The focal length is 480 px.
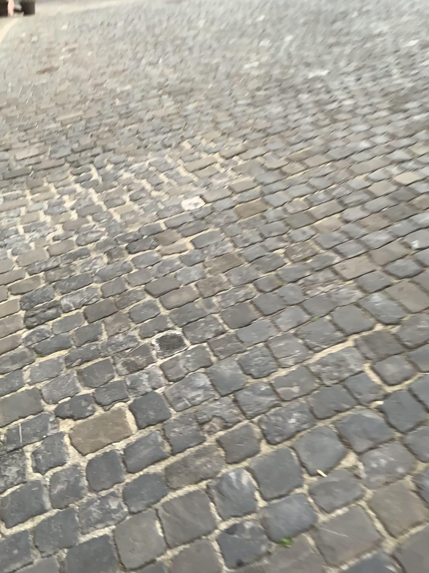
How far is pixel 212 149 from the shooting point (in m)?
3.44

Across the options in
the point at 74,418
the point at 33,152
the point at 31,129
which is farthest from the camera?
the point at 31,129

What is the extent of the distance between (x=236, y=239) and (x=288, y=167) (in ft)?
2.79

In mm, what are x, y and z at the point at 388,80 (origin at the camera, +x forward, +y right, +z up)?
(4199, 1531, 1800)

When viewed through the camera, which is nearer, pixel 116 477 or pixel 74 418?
pixel 116 477

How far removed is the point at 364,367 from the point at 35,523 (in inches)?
46.2

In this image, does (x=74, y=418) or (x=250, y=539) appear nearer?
(x=250, y=539)

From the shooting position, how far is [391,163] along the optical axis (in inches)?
114

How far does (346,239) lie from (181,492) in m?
1.44

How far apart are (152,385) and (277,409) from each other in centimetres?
47

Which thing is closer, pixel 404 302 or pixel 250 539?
pixel 250 539

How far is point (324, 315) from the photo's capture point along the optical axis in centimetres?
194

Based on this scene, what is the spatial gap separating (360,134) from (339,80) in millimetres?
1334

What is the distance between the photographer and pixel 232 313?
2.03 meters

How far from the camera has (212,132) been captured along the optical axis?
12.2 feet

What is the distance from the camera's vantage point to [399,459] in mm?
1418

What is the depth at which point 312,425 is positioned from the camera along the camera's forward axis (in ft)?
5.08

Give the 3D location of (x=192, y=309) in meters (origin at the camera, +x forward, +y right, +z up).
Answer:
(2.08, -0.10, -0.10)

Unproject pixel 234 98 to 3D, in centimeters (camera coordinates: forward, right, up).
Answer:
(433, 18, 169)

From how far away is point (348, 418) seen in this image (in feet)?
5.08

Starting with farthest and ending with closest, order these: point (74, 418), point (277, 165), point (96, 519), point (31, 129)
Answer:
point (31, 129), point (277, 165), point (74, 418), point (96, 519)

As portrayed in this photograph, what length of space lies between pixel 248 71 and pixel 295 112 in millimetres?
1447

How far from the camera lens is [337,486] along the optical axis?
4.53 ft
